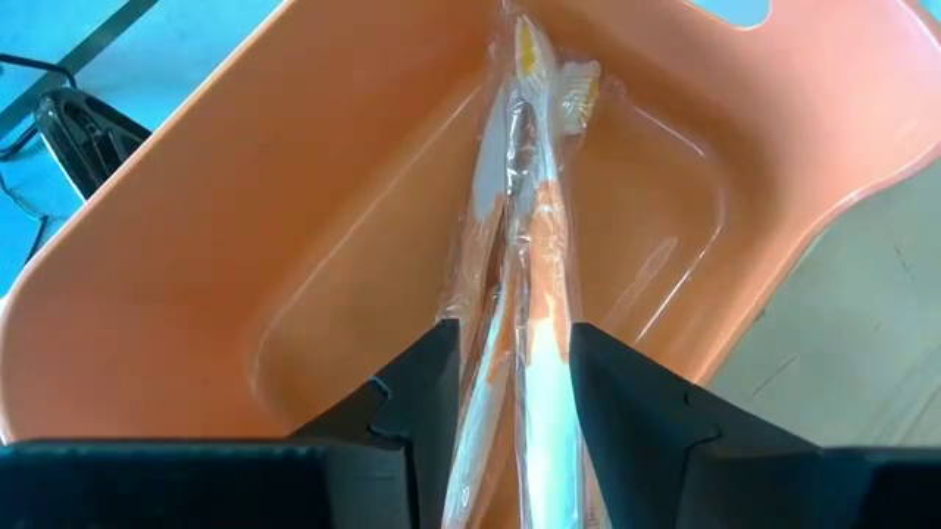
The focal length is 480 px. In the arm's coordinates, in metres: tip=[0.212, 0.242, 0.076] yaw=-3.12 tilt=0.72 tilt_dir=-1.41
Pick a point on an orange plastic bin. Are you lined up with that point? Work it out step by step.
Orange plastic bin: at (221, 265)
Where the gripper would land if lowered vertically: (520, 364)
Error right in the picture ≈ -0.089 m
Error up in the picture ≈ 0.032 m
Picture right, in the arm's axes = (cos(yaw), sin(yaw)) = (cos(-3.12), sin(-3.12)) = (-1.000, -0.022)
Picture up, in the arm's axes = (-sin(yaw), cos(yaw)) = (0.022, -1.000)
Move = error right · picture right + error up · picture up = -0.089 · (-1.000, -0.022) + 0.032 · (0.022, -1.000) = (0.090, -0.030) m
New position = tip + move = (0.212, 0.242) + (0.090, -0.030) = (0.302, 0.212) m
Distance to move = √(0.090² + (-0.030)²) = 0.095 m
Lined up (within 0.02 m)? 0.095 ≥ 0.02, so no
